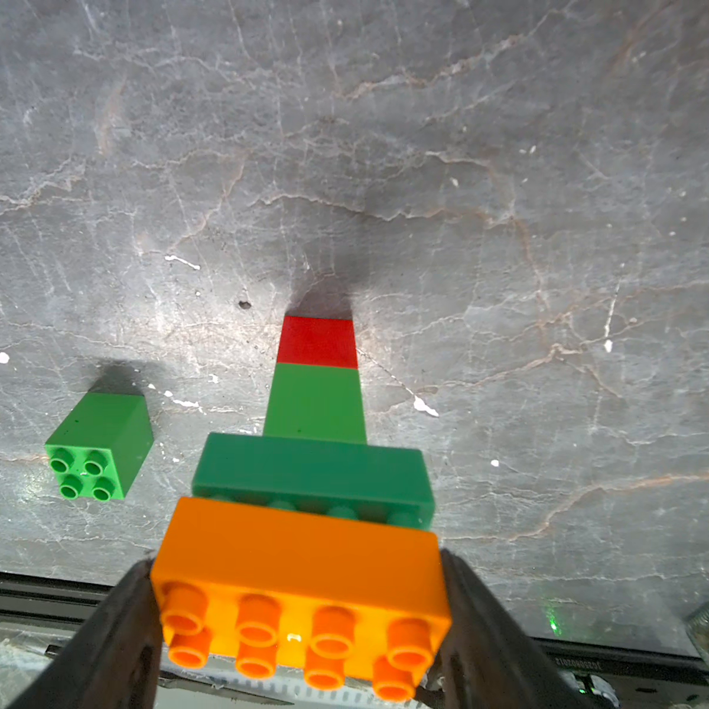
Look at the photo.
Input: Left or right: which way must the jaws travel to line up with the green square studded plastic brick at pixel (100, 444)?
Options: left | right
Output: left
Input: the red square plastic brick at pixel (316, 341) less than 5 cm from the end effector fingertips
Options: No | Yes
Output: No
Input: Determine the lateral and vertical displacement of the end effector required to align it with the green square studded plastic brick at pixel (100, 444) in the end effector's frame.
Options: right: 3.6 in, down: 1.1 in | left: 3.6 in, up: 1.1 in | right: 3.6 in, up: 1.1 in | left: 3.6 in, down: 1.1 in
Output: left: 3.6 in, down: 1.1 in
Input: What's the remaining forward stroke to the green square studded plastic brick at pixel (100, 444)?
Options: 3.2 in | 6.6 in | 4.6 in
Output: 3.2 in
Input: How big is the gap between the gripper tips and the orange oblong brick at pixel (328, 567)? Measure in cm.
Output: 1.3 cm
